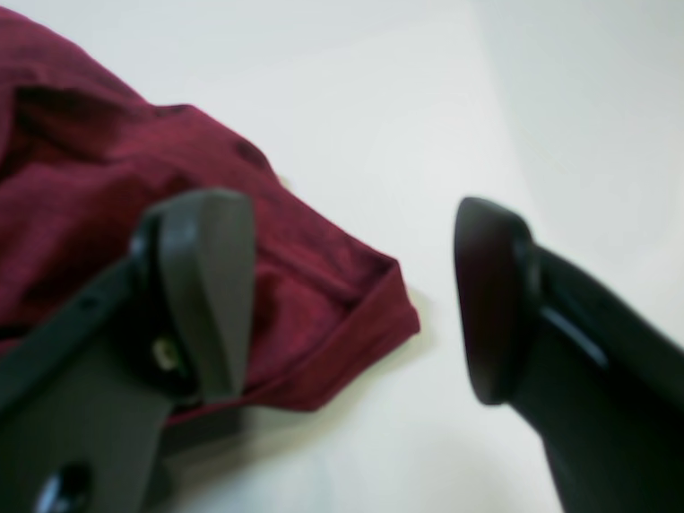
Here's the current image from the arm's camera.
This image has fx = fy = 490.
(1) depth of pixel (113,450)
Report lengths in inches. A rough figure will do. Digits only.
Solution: 3
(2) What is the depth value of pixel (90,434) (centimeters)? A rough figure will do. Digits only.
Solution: 7
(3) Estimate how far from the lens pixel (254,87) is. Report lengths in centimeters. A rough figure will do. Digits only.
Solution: 23
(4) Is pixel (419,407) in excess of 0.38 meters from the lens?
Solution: nope
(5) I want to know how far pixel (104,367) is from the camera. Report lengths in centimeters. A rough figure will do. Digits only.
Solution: 7
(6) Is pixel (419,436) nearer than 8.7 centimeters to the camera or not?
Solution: nope
